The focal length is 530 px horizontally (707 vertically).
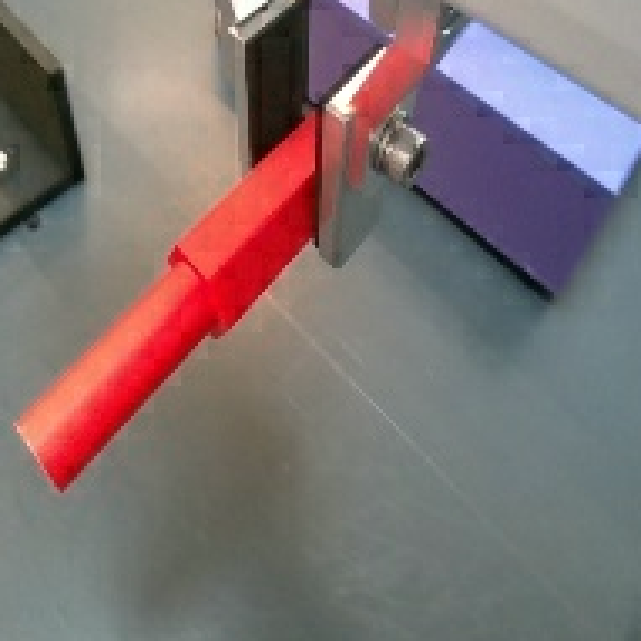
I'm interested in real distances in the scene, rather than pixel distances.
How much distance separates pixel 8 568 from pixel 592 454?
221 mm

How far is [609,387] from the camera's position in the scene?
0.779 feet

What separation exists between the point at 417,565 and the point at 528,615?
0.039m

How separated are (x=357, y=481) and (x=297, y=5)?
5.01 inches

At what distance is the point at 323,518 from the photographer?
7.55 inches

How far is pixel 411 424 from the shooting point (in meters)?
0.215

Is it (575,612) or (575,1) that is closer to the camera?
(575,1)

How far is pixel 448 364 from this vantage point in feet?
0.757

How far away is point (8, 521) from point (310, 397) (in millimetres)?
115

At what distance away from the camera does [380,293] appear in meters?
0.244

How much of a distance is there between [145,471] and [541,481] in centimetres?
15.2

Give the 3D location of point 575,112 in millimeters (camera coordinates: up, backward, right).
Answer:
(68, -234, 111)

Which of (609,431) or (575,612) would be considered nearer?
(575,612)

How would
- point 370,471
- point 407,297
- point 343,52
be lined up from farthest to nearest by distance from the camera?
point 343,52 → point 407,297 → point 370,471

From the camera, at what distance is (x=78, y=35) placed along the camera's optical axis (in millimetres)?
306

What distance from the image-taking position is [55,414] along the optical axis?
4.61 inches

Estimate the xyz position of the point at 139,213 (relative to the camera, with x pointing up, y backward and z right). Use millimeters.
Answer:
(39, -246, -88)

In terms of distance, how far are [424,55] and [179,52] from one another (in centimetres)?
23.8

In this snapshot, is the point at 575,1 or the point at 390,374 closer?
the point at 575,1

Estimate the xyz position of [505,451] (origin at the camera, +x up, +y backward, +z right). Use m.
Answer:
(-0.039, -0.215, 0.073)

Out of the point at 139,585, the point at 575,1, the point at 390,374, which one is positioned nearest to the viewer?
the point at 575,1

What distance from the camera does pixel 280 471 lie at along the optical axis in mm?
197

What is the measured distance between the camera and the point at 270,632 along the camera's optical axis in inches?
6.75
